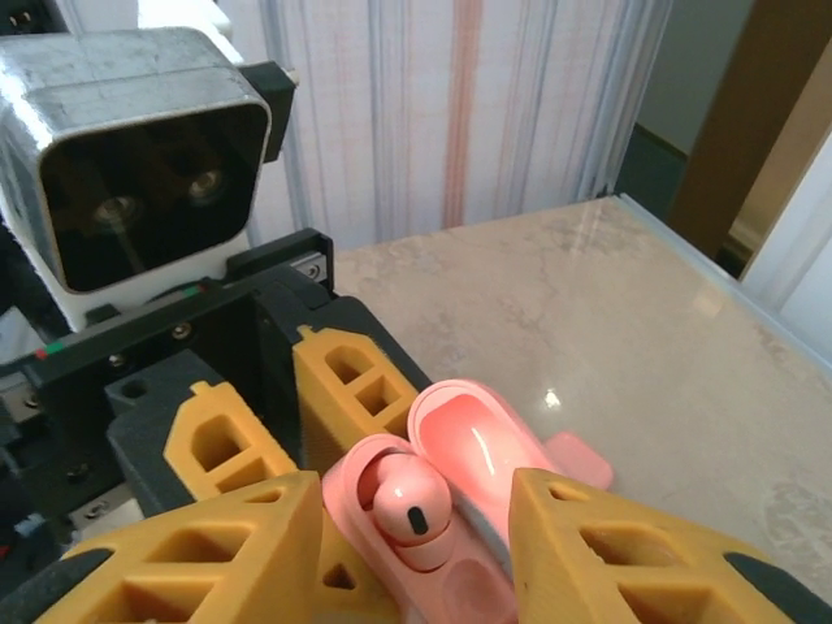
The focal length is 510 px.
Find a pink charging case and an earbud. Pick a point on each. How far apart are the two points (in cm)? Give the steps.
Pink charging case: pixel (466, 590), depth ≈ 10.2 cm
Earbud: pixel (411, 507), depth ≈ 9.6 cm
Difference across the image ≈ 2.2 cm
Depth difference = 10.2 - 9.6 = 0.6 cm
Distance = √(difference across the image² + depth difference²) = √(2.2² + 0.6²) = 2.3 cm
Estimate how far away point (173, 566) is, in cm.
6.1
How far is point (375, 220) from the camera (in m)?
0.742
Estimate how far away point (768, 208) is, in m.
0.653
